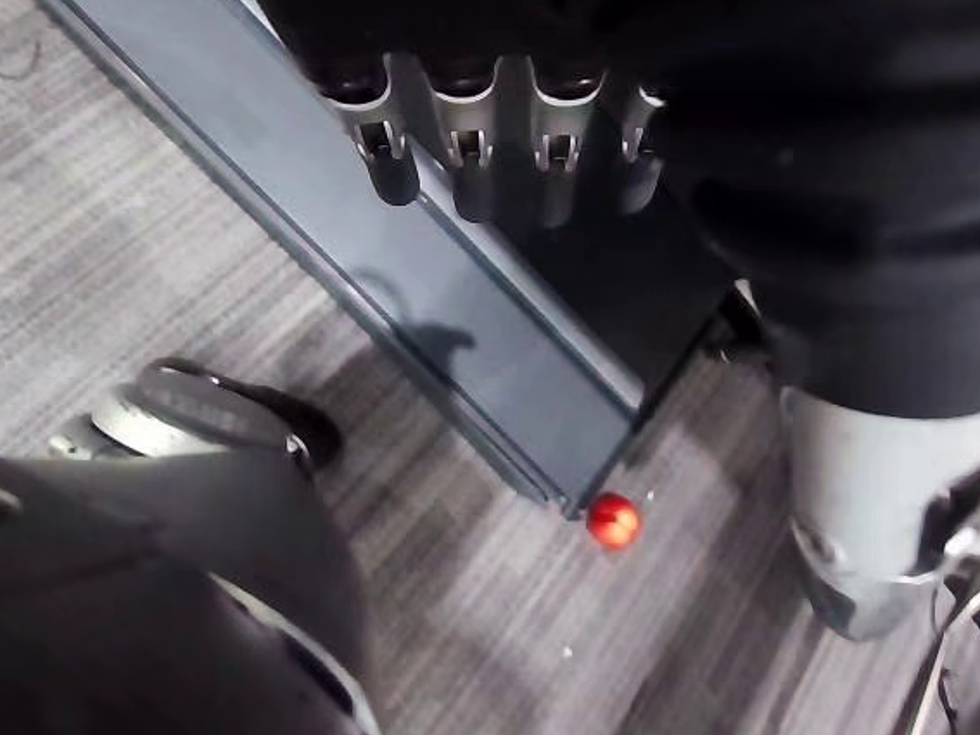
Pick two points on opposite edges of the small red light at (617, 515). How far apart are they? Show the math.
Physical size: about 5.5 cm
Edge pixels: (596, 537), (630, 503)
Size in pixels = sqrt((630 - 596)^2 + (537 - 503)^2) = 48 px
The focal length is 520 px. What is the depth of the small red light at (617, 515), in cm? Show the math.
Depth = focal length * physical size / size in pixels = 520 * 5.5 / 48 = 59.6 cm
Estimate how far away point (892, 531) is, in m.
0.106
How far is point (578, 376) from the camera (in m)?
0.479
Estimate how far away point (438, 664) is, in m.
0.556
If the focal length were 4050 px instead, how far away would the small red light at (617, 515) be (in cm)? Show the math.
Depth = focal length * physical size / size in pixels = 4050 * 5.5 / 48 = 464.1 cm
